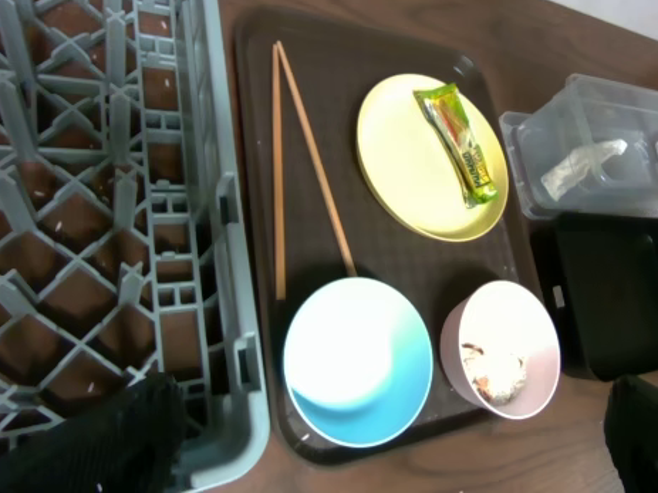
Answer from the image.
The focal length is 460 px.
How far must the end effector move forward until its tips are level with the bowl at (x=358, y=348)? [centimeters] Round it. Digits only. 23
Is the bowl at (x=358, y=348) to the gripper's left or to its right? left
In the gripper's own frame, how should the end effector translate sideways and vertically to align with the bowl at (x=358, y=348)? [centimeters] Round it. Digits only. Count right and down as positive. -2, 17
